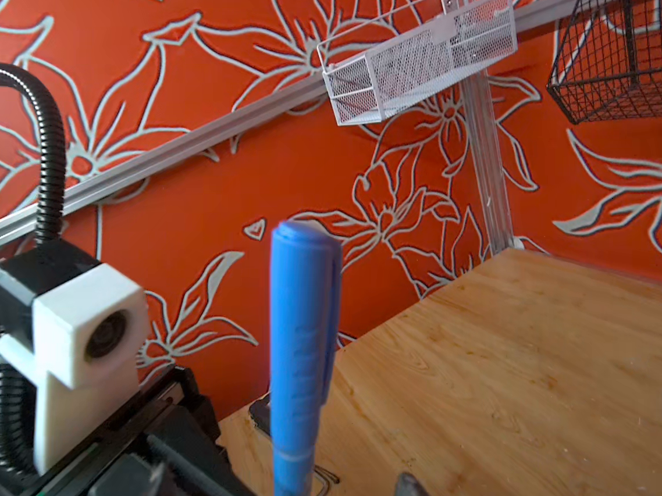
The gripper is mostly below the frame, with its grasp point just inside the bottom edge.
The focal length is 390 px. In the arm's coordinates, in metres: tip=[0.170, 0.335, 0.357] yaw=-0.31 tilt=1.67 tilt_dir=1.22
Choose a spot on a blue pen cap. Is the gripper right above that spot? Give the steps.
Blue pen cap: pixel (303, 344)
Spot straight below the gripper: below the picture
Gap right in the picture ≈ 0.018 m
Gap up in the picture ≈ 0.005 m
Picture right, in the arm's axes = (cos(yaw), sin(yaw)) = (cos(-0.31), sin(-0.31)) = (0.952, -0.305)
Picture up, in the arm's axes = (-sin(yaw), cos(yaw)) = (0.305, 0.952)
Move = gap right × picture right + gap up × picture up = 0.018 × (0.952, -0.305) + 0.005 × (0.305, 0.952) = (0.019, -0.001) m
Target = tip + move = (0.170, 0.335) + (0.019, -0.001) = (0.189, 0.334) m
Length of the move = √(0.019² + (-0.001)²) = 0.019 m
Lined up (within 0.02 m)? 0.019 < 0.02, so yes
